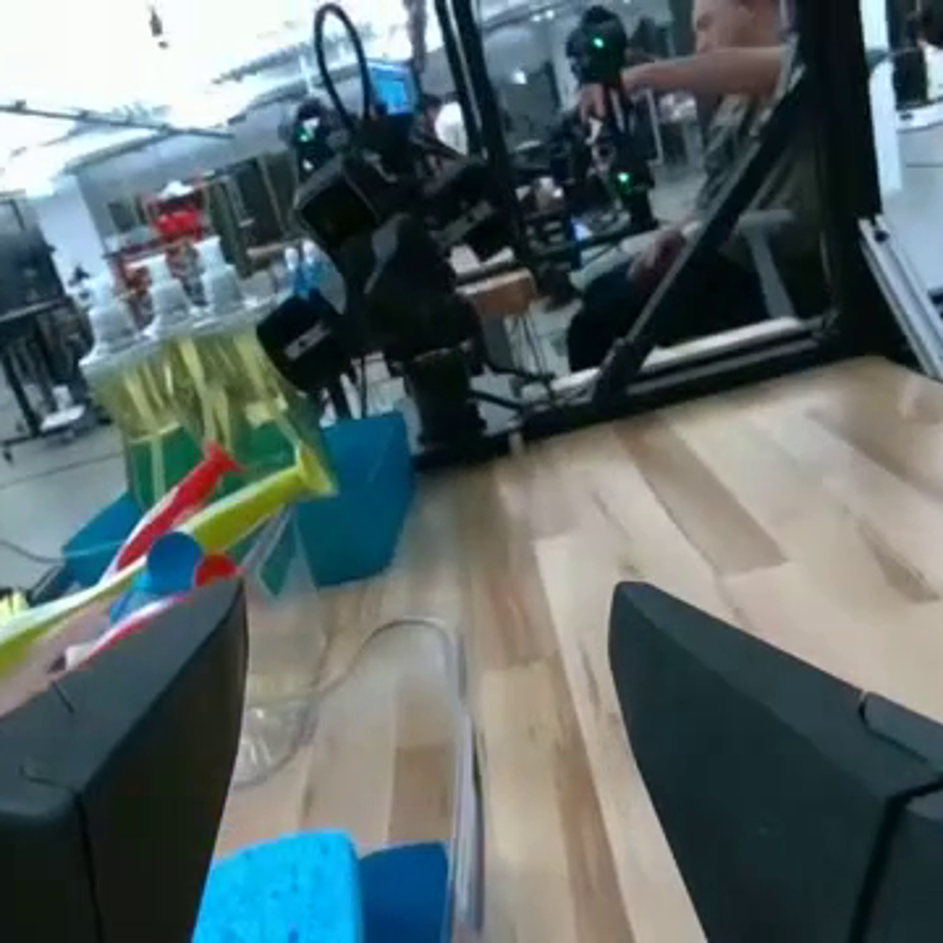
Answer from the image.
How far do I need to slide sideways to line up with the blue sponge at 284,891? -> For the blue sponge at 284,891: 3.8 centimetres left.
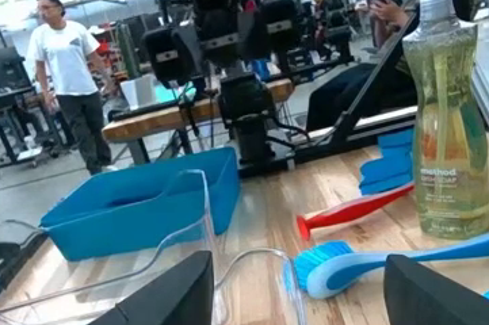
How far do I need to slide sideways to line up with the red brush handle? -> For the red brush handle: 7.8 centimetres right.
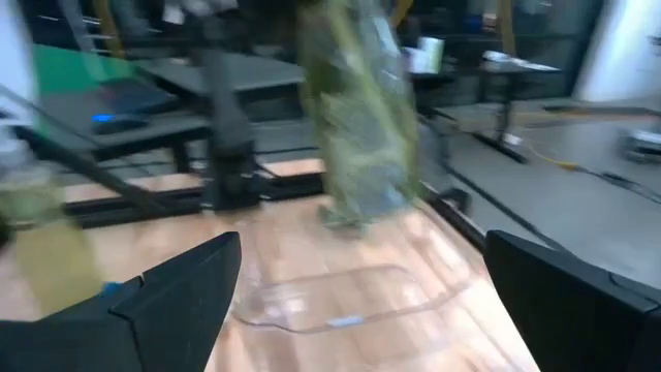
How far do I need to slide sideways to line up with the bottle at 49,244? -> For the bottle at 49,244: 32.3 centimetres left.
